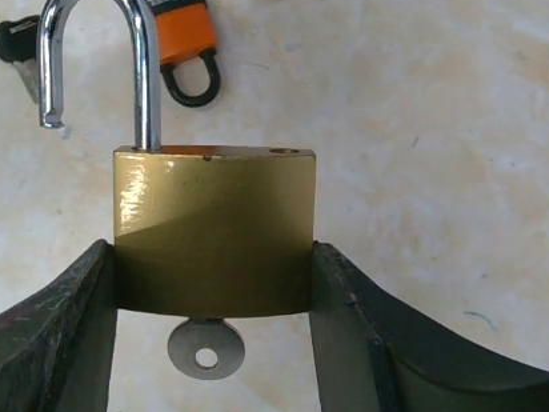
From the lens, the spot at (385, 404) is about 7.6 cm away.
The estimated depth of the spot at (173, 156) from the camera is 12.7 cm.
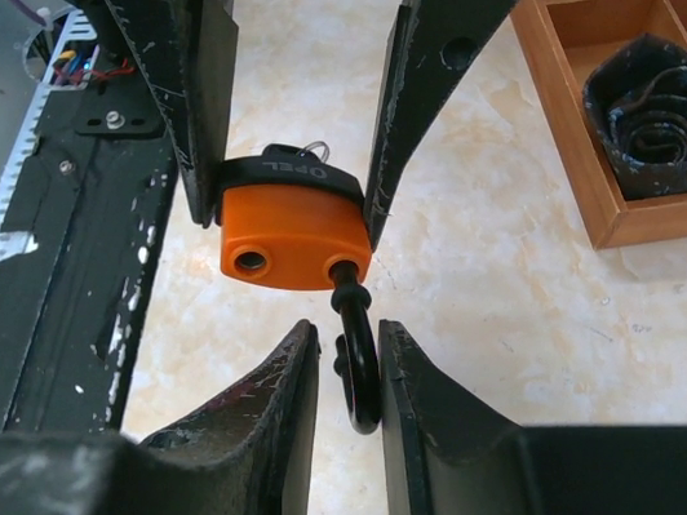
From the lens, the spot at (111, 303) is about 37.5 cm away.
The estimated depth of the spot at (336, 25) from the camera is 47.0 cm.
